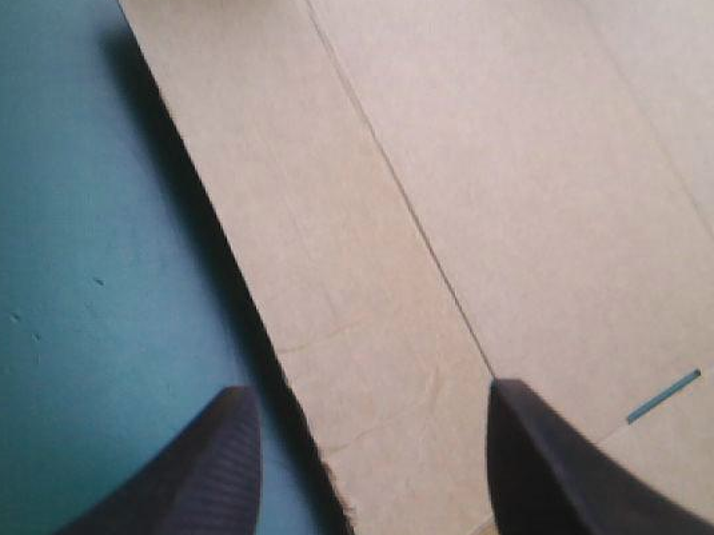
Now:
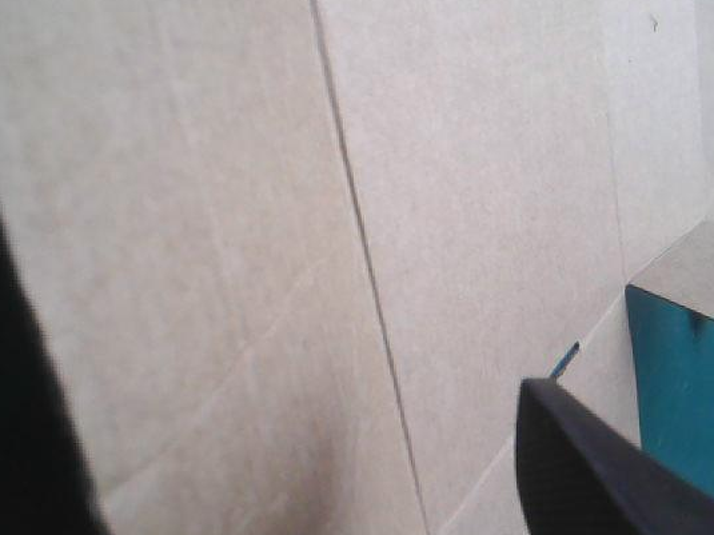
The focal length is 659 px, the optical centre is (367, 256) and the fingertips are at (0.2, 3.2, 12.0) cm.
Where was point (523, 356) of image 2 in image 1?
[623, 373]
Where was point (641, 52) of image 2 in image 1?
out of view
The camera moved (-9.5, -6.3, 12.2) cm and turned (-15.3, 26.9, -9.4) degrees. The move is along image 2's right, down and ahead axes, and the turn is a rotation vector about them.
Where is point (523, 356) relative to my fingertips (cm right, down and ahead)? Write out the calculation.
In image 1: (623, 373)
Lens distortion: small
Without the rotation = (623, 373) rotated by (15.3, -26.9, 9.4) degrees = (293, 204)
Shift in x = 293 - 523 = -230 px
Pixels from centre = 293 - 367 = -74 px
Depth = (focal length * move right - pixels from centre * move ahead) / shift = (659 * (-9.5) - (-74) * 12.2) / (-230) = (-6260.5 - (-902.8)) / (-230) = -5357.7 / (-230) = 23.3 cm
Right of the camera = (x - centre x) * depth / focal length = (523 - 367) * 23.3 / 659 = 5.5 cm
Down from the camera = (y - centre y) * depth / focal length = (356 - 256) * 23.3 / 659 = 3.5 cm
Offset = (right, down, depth) - fingertips = (5.5, 3.5, 23.3) - (0.2, 3.2, 12.0) = (5.3, 0.3, 11.3) cm
Between the fingers? no
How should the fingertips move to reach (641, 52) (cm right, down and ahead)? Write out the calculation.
In image 1: out of view, so can't triangulate
Estimated depth: about 31.6 cm
Right of the camera: about 13.0 cm
Down from the camera: about -9.7 cm
Offset = (right, down, depth) - fingertips = (13.0, -9.7, 31.6) - (0.2, 3.2, 12.0) = (12.8, -12.9, 19.6) cm
Between the fingers? no
